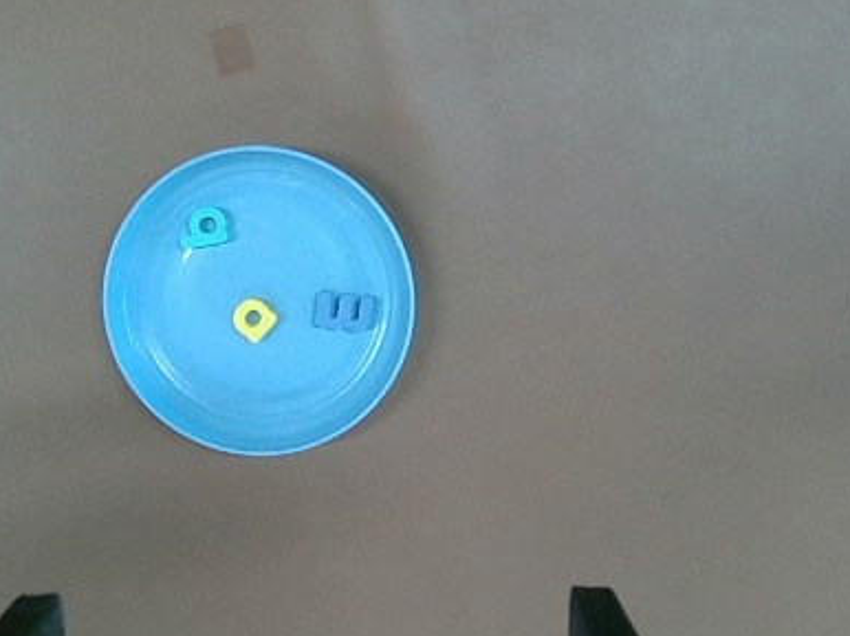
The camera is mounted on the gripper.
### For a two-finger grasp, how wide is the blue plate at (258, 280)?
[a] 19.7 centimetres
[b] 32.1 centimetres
a

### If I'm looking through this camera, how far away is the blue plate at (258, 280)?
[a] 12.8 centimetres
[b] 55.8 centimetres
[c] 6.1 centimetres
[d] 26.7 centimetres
b

